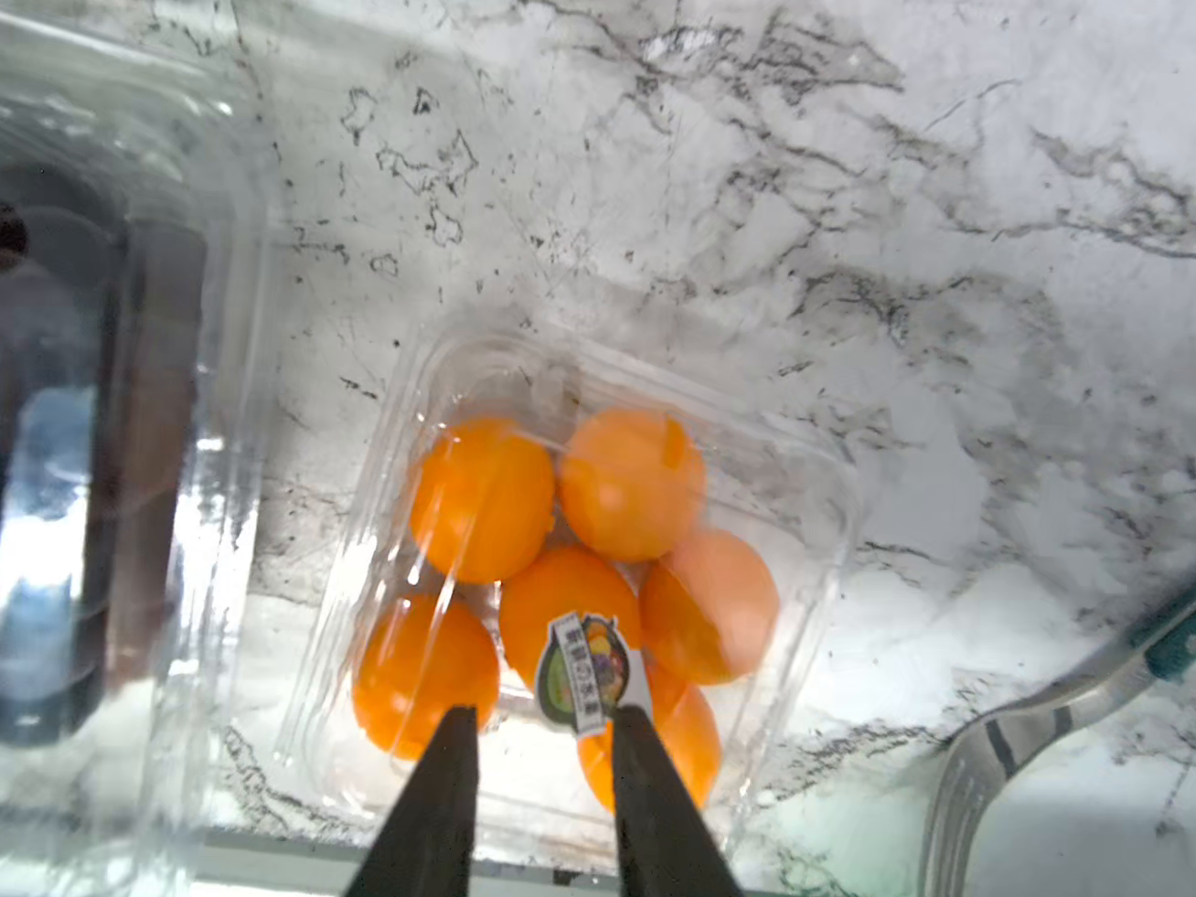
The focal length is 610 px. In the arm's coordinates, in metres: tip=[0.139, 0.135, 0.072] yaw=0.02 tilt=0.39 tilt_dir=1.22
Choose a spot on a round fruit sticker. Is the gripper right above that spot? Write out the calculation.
Round fruit sticker: at (592, 670)
Where the gripper would land: (524, 627)
Error right in the picture ≈ 0.014 m
Error up in the picture ≈ -0.007 m
Picture right, in the arm's axes = (cos(yaw), sin(yaw)) = (cos(0.02), sin(0.02)) = (1.000, 0.020)
Picture up, in the arm's axes = (-sin(yaw), cos(yaw)) = (-0.020, 1.000)
Move = error right × picture right + error up × picture up = 0.014 × (1.000, 0.020) + (-0.007) × (-0.020, 1.000) = (0.014, -0.007) m
Goal = tip + move = (0.139, 0.135) + (0.014, -0.007) = (0.153, 0.128) m
Distance to move = √(0.014² + (-0.007)²) = 0.016 m
Lined up (within 0.02 m)? 0.016 < 0.02, so yes
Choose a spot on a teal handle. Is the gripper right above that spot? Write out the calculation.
Teal handle: at (1189, 639)
Where the gripper would land: (524, 627)
Error right in the picture ≈ 0.205 m
Error up in the picture ≈ -0.025 m
Picture right, in the arm's axes = (cos(yaw), sin(yaw)) = (cos(0.02), sin(0.02)) = (1.000, 0.020)
Picture up, in the arm's axes = (-sin(yaw), cos(yaw)) = (-0.020, 1.000)
Move = error right × picture right + error up × picture up = 0.205 × (1.000, 0.020) + (-0.025) × (-0.020, 1.000) = (0.205, -0.021) m
Goal = tip + move = (0.139, 0.135) + (0.205, -0.021) = (0.344, 0.114) m
Distance to move = √(0.205² + (-0.021)²) = 0.206 m
Lined up (within 0.02 m)? 0.206 ≥ 0.02, so no
